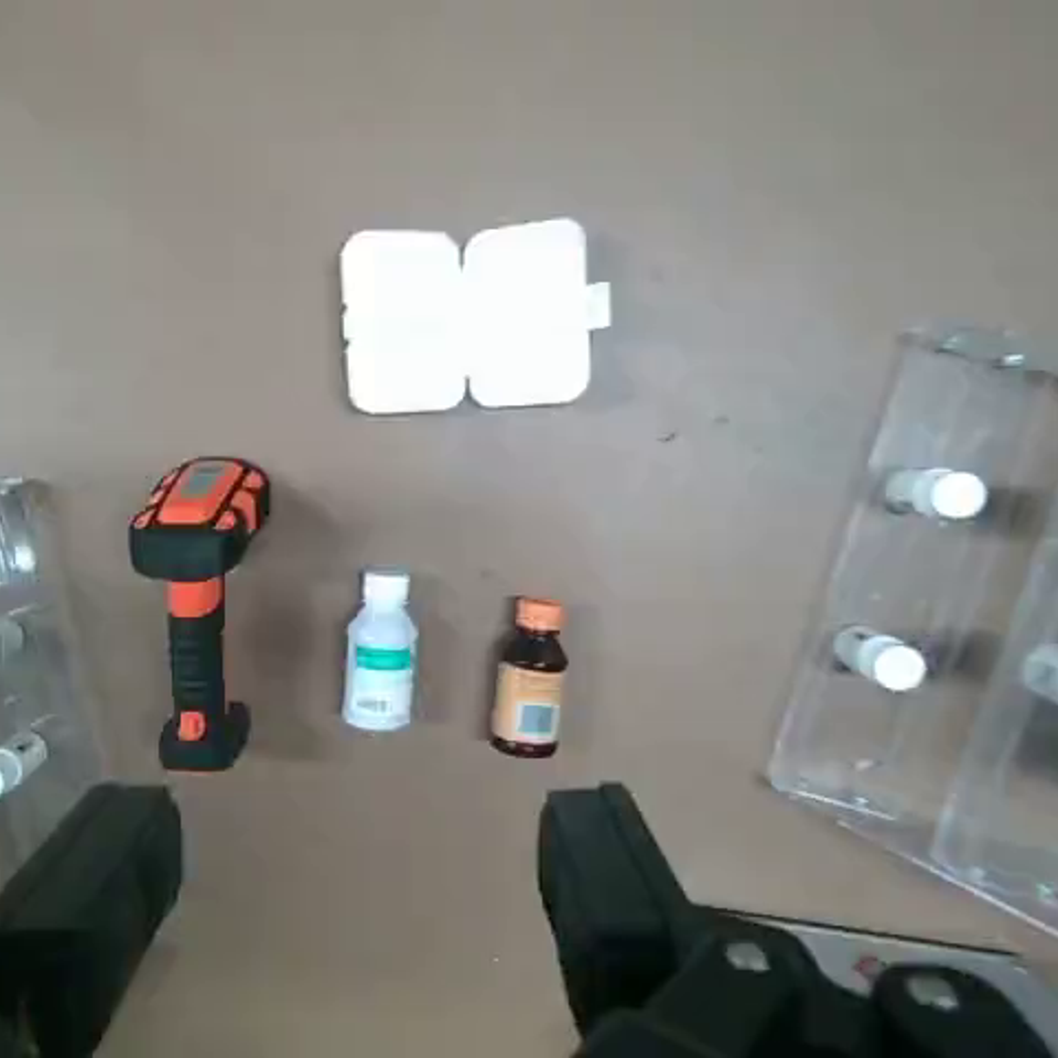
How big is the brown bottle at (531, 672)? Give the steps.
True size: about 10.1 cm
Opposite edges: (520, 757), (541, 599)
Apparent size = sqrt((541 - 520)^2 + (757 - 599)^2) = 159 px
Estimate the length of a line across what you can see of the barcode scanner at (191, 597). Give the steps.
True size: about 19.2 cm
Opposite edges: (176, 767), (205, 458)
Apparent size = sqrt((205 - 176)^2 + (767 - 458)^2) = 310 px
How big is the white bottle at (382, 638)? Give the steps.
True size: about 10.1 cm
Opposite edges: (375, 731), (388, 573)
Apparent size = sqrt((388 - 375)^2 + (731 - 573)^2) = 159 px
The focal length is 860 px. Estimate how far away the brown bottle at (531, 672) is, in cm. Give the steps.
Depth = focal length * true size / apparent size = 860 * 10.1 / 159 = 54.6 cm
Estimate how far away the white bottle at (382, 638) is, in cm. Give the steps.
Depth = focal length * true size / apparent size = 860 * 10.1 / 159 = 54.6 cm
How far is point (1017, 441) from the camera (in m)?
0.537
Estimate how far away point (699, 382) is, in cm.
54.5
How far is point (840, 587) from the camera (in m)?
0.555
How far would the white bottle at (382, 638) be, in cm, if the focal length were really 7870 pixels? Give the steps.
Depth = focal length * true size / apparent size = 7870 * 10.1 / 159 = 499.9 cm
